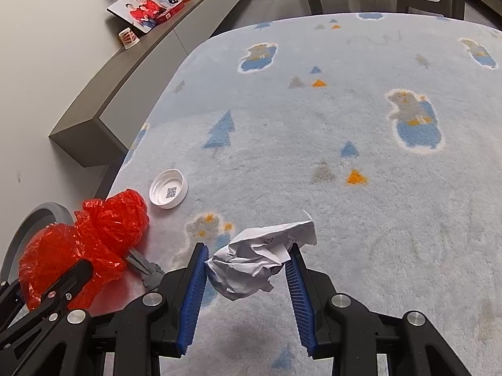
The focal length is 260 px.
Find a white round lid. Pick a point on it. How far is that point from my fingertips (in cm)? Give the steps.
Where the fingertips would meet: pixel (248, 264), depth ≈ 12.9 cm
White round lid: pixel (169, 186), depth ≈ 25.0 cm
Forward = object depth - fingertip depth = 25.0 - 12.9 = 12.1 cm
Right of the fingertips ≈ -7.8 cm
Down from the fingertips ≈ -4.4 cm
Straight-line distance = sqrt(forward^2 + right^2 + down^2) = sqrt(12.1^2 + (-7.8)^2 + (-4.4)^2) = 15.1 cm
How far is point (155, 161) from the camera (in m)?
0.283
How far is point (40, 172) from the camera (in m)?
0.671
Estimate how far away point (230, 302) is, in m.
0.173
